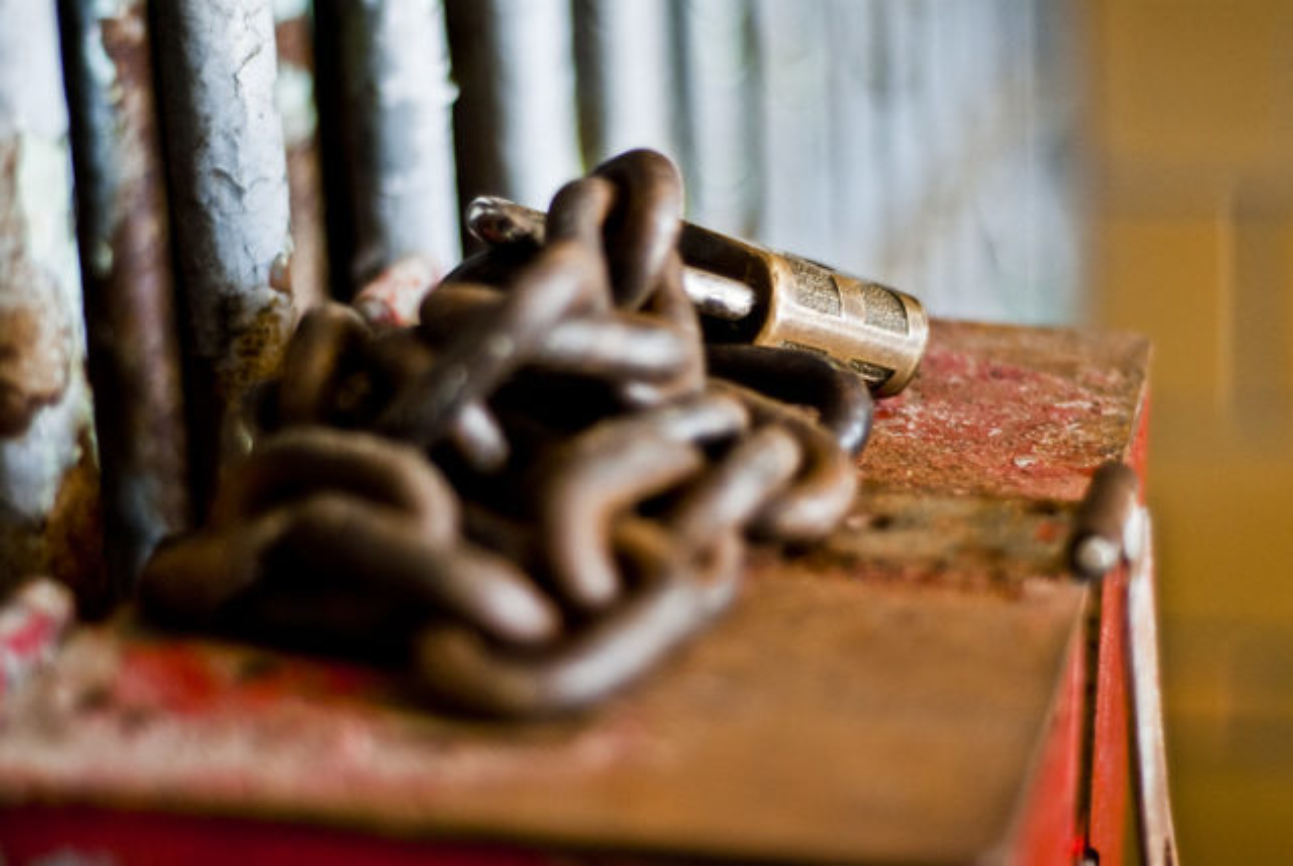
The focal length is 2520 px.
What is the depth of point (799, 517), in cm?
42.7
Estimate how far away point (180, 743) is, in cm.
37.4
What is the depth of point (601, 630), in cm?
37.9
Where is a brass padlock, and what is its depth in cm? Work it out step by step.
Pixel: (770, 297)
Edge pixels: (471, 204), (924, 346)
Apparent span = √((924 - 471)² + (346 - 204)²) = 475 px
Actual span ≈ 10.0 cm
Distance from the camera = focal length · actual span / apparent span = 2520 · 10.0 / 475 = 53.1 cm
